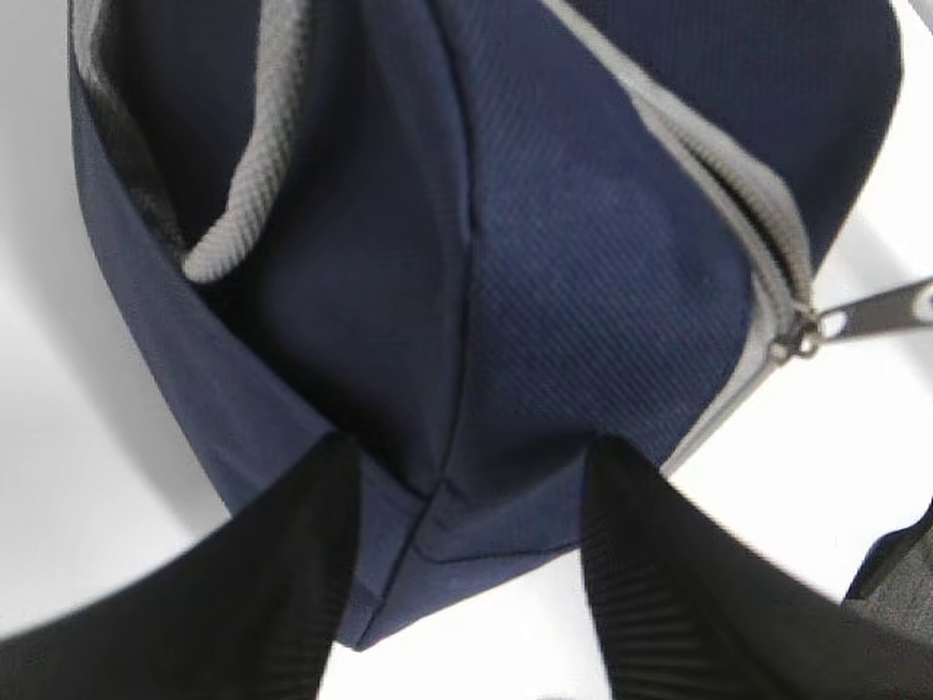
Distance and direction, both horizontal and vertical, from the gripper's aim to the bag located at (503, 244) in centimeters? Roughly is fine. Spell it out.

right zero centimetres and up five centimetres

Distance of the bag located at (503, 244) from the lens in centimeters? Roughly is fine. Spell it out.

nine centimetres

